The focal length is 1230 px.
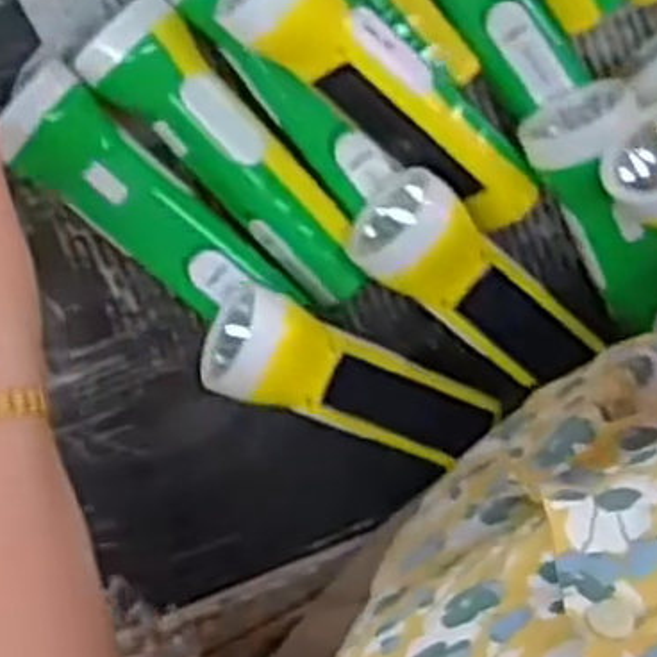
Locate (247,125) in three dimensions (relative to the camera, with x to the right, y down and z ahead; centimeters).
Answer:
(-3.9, -9.6, 59.0)

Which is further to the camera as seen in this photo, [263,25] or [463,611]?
[263,25]

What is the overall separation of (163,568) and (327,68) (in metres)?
0.285

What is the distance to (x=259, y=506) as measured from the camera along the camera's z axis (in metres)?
0.657

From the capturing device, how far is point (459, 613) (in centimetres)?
32.7

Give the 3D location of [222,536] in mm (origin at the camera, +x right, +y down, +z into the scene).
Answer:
(-58, 113, 661)

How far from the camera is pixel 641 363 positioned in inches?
17.19

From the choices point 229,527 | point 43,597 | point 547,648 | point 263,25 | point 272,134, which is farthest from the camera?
point 229,527

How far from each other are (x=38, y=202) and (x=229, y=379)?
0.144m

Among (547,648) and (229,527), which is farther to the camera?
(229,527)

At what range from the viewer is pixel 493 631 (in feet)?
1.023

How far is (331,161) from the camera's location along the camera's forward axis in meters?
0.600

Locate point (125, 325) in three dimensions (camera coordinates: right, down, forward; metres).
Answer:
(-0.106, -0.001, 0.645)

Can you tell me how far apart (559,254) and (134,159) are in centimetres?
22.5

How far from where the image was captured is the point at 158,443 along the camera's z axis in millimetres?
655

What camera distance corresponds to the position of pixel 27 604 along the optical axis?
1.433 ft

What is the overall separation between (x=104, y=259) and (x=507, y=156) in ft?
0.697

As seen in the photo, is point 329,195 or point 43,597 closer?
point 43,597

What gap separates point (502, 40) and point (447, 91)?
0.144ft

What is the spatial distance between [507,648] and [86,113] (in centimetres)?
36.6

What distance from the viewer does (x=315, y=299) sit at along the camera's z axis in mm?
626

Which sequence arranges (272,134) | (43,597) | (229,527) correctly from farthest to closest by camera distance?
(229,527)
(272,134)
(43,597)

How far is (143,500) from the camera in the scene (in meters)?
0.660
